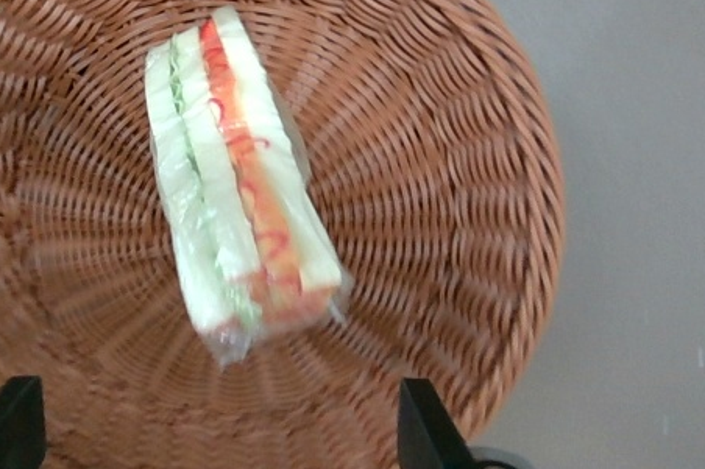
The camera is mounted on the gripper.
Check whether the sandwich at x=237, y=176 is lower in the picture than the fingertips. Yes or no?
No.
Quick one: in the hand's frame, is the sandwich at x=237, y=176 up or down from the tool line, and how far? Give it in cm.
Up by 5.0 centimetres.
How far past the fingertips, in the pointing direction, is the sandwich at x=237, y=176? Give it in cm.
Approx. 5.3 centimetres.
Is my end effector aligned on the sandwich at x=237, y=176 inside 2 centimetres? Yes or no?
No
